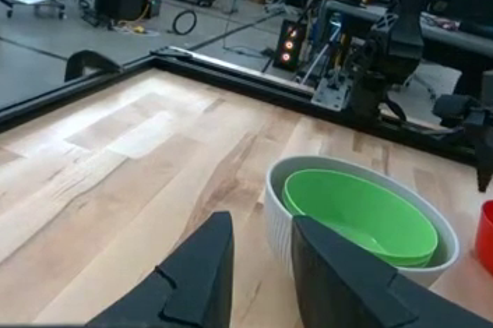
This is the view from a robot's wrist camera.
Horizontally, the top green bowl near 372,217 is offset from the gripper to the right.
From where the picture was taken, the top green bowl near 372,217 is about 16.0 inches away.
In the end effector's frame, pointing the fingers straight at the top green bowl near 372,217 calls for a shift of 4.9 inches to the right and 5.3 inches down.
